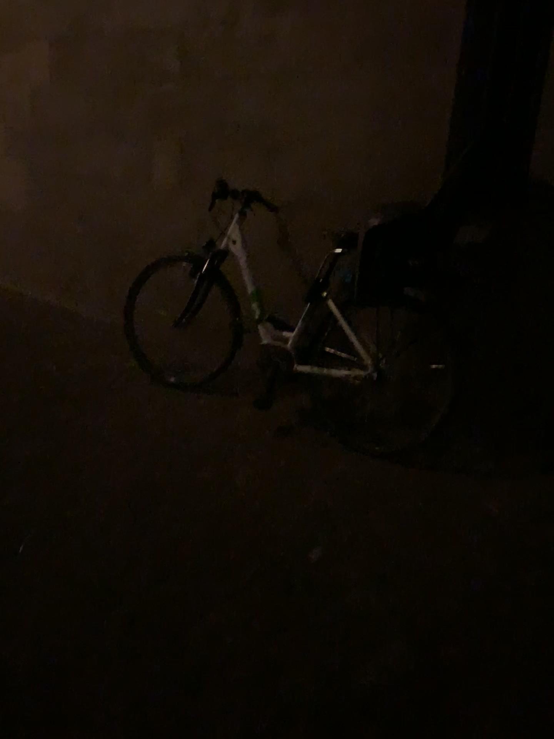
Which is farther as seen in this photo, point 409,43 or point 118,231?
point 118,231

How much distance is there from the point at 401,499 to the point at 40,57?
12.3ft

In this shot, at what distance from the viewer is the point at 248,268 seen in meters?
3.37

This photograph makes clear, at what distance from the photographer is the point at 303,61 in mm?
2953

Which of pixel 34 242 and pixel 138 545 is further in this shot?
pixel 34 242

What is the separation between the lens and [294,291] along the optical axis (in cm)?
331

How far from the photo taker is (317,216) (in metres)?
3.09

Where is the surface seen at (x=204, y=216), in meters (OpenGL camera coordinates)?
(-0.41, 0.84, -3.54)

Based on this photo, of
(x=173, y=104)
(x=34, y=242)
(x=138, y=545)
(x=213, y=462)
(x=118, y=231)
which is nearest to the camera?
(x=138, y=545)

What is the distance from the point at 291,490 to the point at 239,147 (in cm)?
189

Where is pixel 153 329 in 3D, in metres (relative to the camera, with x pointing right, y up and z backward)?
(-0.79, 0.21, -3.95)

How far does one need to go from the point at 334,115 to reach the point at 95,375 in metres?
1.84

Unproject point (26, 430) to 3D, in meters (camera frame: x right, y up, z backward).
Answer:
(-1.15, -0.32, -2.83)

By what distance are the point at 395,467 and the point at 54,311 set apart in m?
2.93

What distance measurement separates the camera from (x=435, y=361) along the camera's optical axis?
8.60 ft

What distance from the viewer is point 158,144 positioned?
3.65m

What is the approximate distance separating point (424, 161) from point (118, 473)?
1.87 meters

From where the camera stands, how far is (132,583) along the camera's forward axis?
192 cm

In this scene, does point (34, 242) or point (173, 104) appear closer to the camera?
point (173, 104)

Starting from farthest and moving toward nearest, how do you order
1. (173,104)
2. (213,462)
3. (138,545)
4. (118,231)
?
(118,231) > (173,104) > (213,462) > (138,545)

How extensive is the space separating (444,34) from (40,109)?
9.61ft

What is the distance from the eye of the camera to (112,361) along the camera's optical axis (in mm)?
3570

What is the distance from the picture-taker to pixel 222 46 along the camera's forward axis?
3225mm
